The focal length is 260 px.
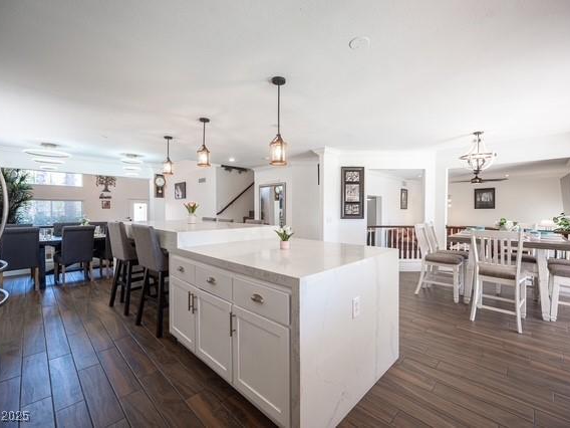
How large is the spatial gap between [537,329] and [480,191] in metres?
7.47

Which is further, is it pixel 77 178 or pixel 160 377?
pixel 77 178

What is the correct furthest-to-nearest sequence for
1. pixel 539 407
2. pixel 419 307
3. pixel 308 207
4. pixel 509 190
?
pixel 509 190, pixel 308 207, pixel 419 307, pixel 539 407

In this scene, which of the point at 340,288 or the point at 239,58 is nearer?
the point at 340,288

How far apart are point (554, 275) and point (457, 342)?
5.23 ft

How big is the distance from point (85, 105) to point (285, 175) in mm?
4312

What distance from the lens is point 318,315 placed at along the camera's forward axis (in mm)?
1405

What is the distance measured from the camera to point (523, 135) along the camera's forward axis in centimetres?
408

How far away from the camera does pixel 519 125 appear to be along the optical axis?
3585 mm

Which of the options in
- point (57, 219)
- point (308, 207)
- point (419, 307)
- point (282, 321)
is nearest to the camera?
point (282, 321)

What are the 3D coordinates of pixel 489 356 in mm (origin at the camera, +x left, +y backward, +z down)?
(-1779, -2208, 1234)

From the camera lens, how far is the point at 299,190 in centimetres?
658

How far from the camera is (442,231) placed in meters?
5.18

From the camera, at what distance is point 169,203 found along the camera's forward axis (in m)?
8.90

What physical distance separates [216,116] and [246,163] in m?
3.53

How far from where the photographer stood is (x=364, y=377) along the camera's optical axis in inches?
70.2

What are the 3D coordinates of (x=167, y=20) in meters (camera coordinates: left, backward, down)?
(0.75, -1.68, -1.23)

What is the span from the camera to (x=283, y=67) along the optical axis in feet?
7.23

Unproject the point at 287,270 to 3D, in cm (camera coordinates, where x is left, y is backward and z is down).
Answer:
(-2, -146, 32)

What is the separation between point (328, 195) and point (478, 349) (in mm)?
3417

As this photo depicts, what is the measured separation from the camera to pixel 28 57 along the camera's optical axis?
7.01 feet

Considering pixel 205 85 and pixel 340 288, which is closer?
pixel 340 288

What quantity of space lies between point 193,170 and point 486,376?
7864 millimetres
